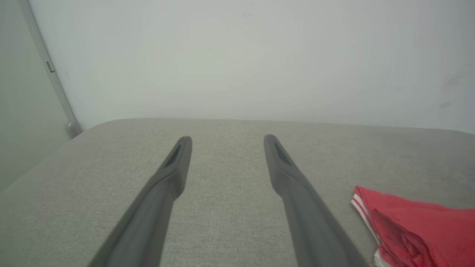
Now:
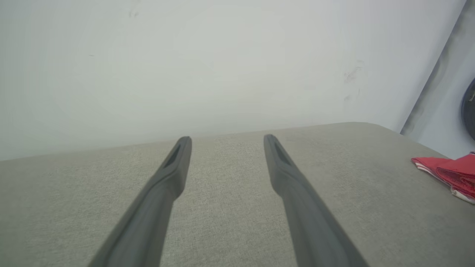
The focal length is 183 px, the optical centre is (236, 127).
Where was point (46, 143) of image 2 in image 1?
[168, 112]
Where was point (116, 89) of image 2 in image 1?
[223, 76]
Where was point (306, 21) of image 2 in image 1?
[407, 19]
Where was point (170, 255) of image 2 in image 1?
hidden
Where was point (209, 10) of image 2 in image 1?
[310, 11]
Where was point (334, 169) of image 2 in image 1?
[425, 163]
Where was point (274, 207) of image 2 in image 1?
[364, 179]
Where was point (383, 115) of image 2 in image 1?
out of view
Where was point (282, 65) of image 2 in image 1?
[374, 63]
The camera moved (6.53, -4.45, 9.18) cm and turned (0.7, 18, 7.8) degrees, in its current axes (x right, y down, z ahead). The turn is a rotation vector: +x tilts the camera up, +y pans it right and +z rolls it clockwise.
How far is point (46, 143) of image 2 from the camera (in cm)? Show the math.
Match in image 1: (168, 112)
Lens distortion: too large to triangulate
Depth ≈ 48.0 cm
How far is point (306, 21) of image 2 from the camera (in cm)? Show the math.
Match in image 1: (407, 19)
Lens distortion: too large to triangulate
Depth ≈ 55.0 cm
